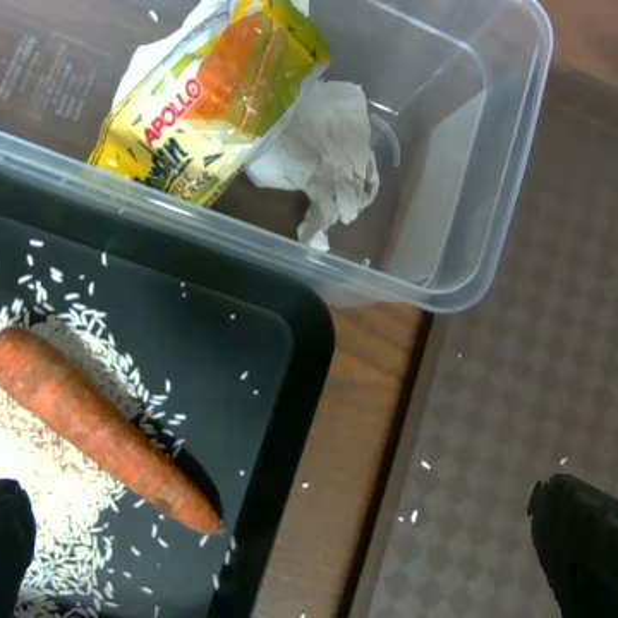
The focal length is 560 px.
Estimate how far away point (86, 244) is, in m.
0.263
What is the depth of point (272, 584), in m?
0.266
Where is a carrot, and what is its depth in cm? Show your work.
Location: (28, 366)
Edge pixels: (89, 455), (122, 416)
Size in pixels = √((122 - 89)² + (455 - 416)²) = 51 px
Actual size ≈ 2.1 cm
Distance = focal length × actual size / size in pixels = 560 × 2.1 / 51 = 23.1 cm
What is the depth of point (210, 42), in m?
0.224
